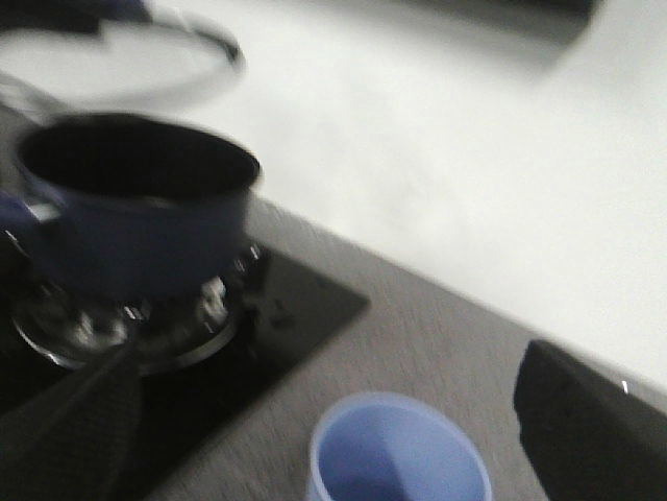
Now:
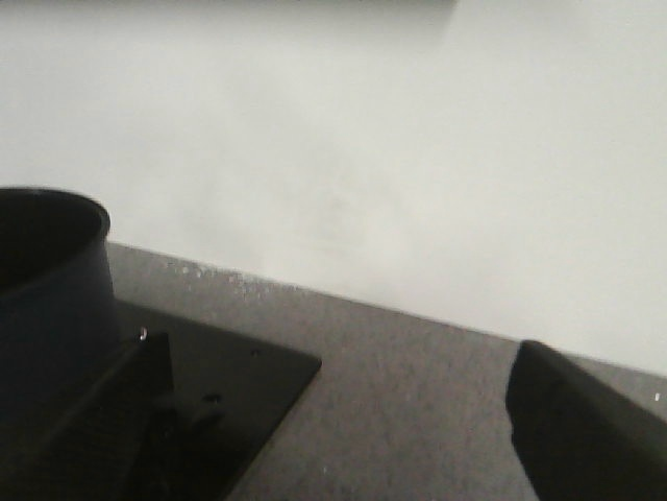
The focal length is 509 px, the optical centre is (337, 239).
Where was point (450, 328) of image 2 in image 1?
[474, 302]
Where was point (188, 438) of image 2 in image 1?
[270, 331]
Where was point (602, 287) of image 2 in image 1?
[605, 296]
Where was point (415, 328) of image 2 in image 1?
[446, 296]
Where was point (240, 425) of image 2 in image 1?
[308, 331]
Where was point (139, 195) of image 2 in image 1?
[240, 139]
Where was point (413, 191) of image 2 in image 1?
[472, 187]
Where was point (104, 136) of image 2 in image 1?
[224, 84]
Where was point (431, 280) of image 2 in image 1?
[468, 261]
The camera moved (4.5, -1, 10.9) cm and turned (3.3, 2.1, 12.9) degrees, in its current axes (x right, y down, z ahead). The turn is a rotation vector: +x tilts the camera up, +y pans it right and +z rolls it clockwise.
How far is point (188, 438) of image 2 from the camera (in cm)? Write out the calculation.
Same point in image 1: (270, 331)
Lens distortion: small
Corrected for the turn = (270, 331) rotated by (-3.3, -2.1, -12.9) degrees = (276, 377)
Parallax in x = 276 - 188 = 88 px
Pixels from centre = 276 - 337 = -61 px
Depth = (focal length × move right - pixels from centre × move ahead) / parallax = (509 × 4.5 - (-61) × 10.9) / 88 = (2290.5 - (-664.9)) / 88 = 2955.4 / 88 = 33.6 cm
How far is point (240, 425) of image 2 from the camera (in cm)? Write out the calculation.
Same point in image 1: (308, 331)
Lens distortion: small
Corrected for the turn = (308, 331) rotated by (-3.3, -2.1, -12.9) degrees = (314, 368)
Parallax in x = 314 - 240 = 74 px
Pixels from centre = 314 - 337 = -23 px
Depth = (focal length × move right - pixels from centre × move ahead) / parallax = (509 × 4.5 - (-23) × 10.9) / 74 = (2290.5 - (-250.7)) / 74 = 2541.2 / 74 = 34.3 cm
